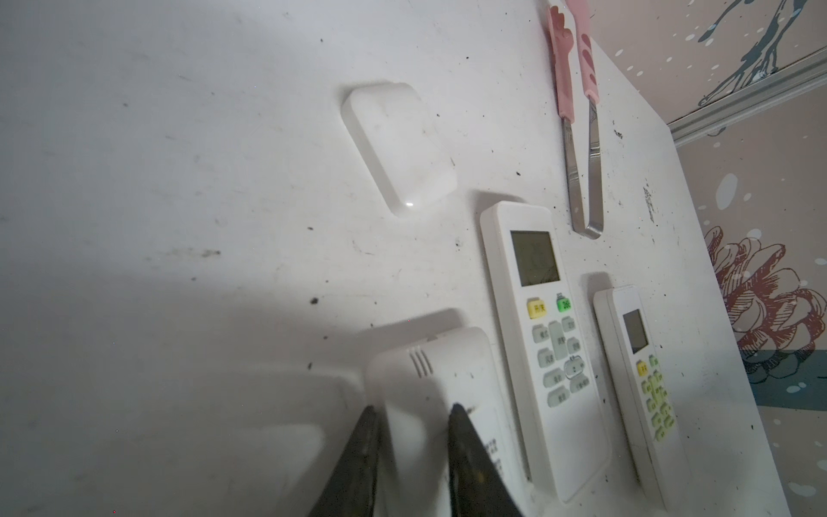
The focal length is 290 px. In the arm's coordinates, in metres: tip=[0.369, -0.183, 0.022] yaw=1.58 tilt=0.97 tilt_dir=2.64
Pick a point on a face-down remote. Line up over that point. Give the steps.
Face-down remote: at (447, 376)
Going straight down, the gripper lands at: (409, 420)
Offset right in the image ≈ 0.013 m
Offset up in the image ≈ 0.012 m
Image right, in the arm's axes = (cos(yaw), sin(yaw)) = (cos(1.58), sin(1.58)) = (-0.009, 1.000)
Image up, in the arm's axes = (-sin(yaw), cos(yaw)) = (-1.000, -0.009)
Move = offset right × image right + offset up × image up = 0.013 × (-0.009, 1.000) + 0.012 × (-1.000, -0.009) = (-0.012, 0.013) m
New position = tip + move = (0.369, -0.183) + (-0.012, 0.013) = (0.357, -0.170) m
Distance to move = √((-0.012)² + 0.013²) = 0.018 m
Lined up to begin with (within 0.02 m)? 0.018 < 0.02, so yes
